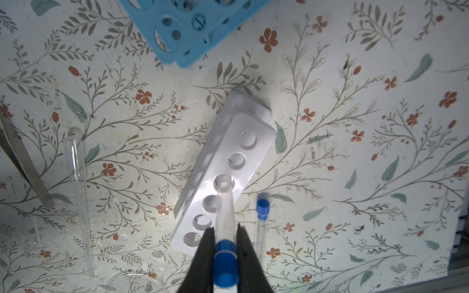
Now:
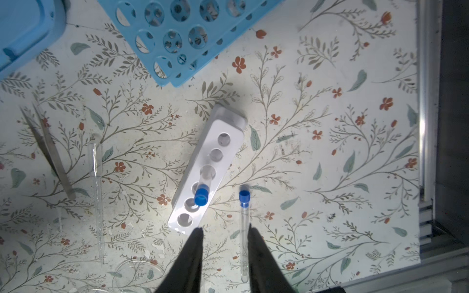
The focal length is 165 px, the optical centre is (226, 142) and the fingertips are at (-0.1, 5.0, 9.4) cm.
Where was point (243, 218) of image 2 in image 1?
[259, 230]
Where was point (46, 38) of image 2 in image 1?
out of view
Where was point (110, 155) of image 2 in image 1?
[95, 155]
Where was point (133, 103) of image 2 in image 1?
[124, 88]
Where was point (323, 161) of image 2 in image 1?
[359, 167]
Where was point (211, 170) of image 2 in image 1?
[229, 180]
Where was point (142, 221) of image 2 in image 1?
[138, 232]
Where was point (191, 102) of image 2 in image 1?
[202, 89]
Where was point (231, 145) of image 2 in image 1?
[257, 149]
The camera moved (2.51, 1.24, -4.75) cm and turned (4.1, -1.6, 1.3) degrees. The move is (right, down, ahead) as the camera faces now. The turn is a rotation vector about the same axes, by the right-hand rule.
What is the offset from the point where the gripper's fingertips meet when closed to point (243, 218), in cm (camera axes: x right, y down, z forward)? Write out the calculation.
Same point in image 1: (259, 230)
Lens distortion: small
With the camera's turn undone = (259, 230) rotated by (-4.1, 1.6, -1.3) degrees = (268, 246)
Shift in y = 246 − 218 = 28 px
Pixels from centre = 246 − 142 = 104 px
Depth = (focal length × move down − pixels from centre × move ahead) / shift = (165 × 1.24 − 104 × (-4.75)) / 28 = (204.6 − (-494)) / 28 = 698.6 / 28 = 24.9 cm
Right of the camera ≈ 2.7 cm
Down from the camera ≈ 10.8 cm
Offset = (right, down, depth) − fingertips = (2.7, 10.8, 24.9) − (-0.1, 5.0, 9.4) = (2.8, 5.8, 15.5) cm
Would the fingertips close on that exact spot? no
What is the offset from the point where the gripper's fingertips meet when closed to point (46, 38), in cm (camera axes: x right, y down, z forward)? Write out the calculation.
Same point in image 1: out of view, so can't triangulate
Depth by eye ≈ 18.2 cm
Right of the camera ≈ -19.9 cm
Down from the camera ≈ -10.8 cm
Offset = (right, down, depth) − fingertips = (-19.9, -10.8, 18.2) − (-0.1, 5.0, 9.4) = (-19.8, -15.8, 8.8) cm
Would the fingertips close on that exact spot? no
